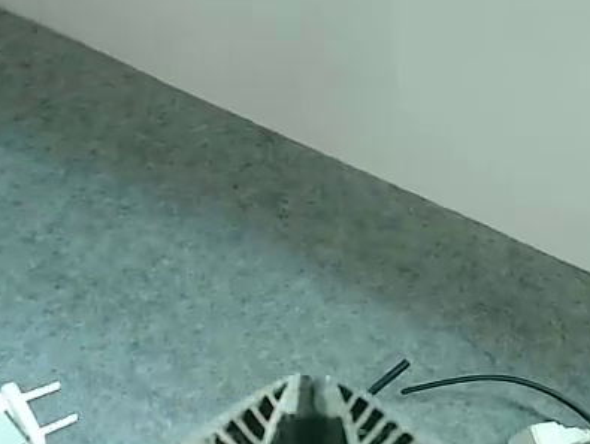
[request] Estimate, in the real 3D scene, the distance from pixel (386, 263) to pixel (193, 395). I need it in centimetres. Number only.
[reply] 16.4
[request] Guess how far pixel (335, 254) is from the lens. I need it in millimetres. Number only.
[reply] 481
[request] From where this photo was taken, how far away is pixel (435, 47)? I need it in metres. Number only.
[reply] 0.427
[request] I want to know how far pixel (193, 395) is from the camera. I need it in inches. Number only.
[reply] 15.8
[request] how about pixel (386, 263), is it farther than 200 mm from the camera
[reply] Yes.
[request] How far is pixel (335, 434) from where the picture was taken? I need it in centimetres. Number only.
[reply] 10.8
